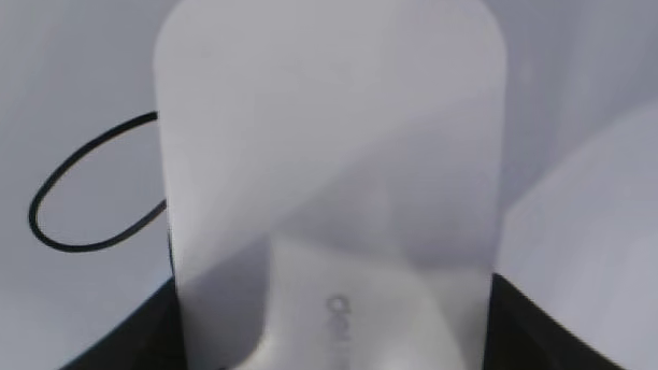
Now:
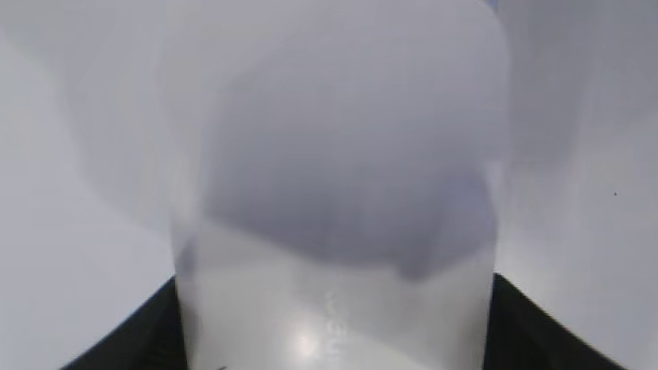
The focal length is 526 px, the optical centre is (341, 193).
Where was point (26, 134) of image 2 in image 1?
[607, 205]
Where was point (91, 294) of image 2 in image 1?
out of view
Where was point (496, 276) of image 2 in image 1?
on the gripper
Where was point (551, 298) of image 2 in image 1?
out of view
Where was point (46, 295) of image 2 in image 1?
hidden
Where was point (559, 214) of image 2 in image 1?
out of view
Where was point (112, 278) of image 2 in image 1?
hidden
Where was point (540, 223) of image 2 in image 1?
out of view
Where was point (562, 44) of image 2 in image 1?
out of view
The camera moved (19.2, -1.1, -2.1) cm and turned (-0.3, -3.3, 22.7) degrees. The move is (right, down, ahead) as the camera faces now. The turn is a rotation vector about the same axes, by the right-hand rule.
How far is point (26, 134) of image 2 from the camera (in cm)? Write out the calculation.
Same point in image 1: (607, 205)
Lens distortion: small
Corrected for the turn = (607, 205) rotated by (0.3, 3.3, -22.7) degrees = (628, 90)
Shift in x = 628 - 26 = 602 px
Pixels from centre = 628 - 341 = 287 px
Depth = (focal length * move right - pixels from centre * move ahead) / shift = (526 * 19.2 - 287 * (-2.1)) / 602 = (10099.2 - (-602.7)) / 602 = 10701.9 / 602 = 17.8 cm
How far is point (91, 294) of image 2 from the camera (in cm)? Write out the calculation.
Same point in image 1: out of view, so can't triangulate
Depth by eye ~ 20.0 cm
